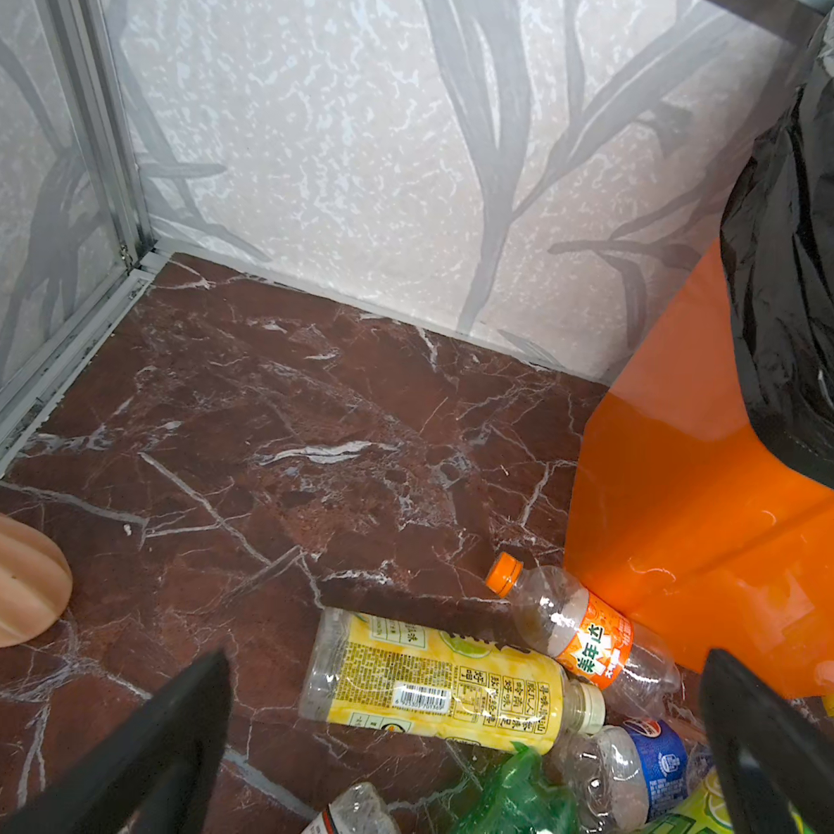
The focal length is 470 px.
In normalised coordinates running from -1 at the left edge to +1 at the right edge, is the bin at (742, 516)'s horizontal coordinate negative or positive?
Positive
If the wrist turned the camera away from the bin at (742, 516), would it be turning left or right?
Left
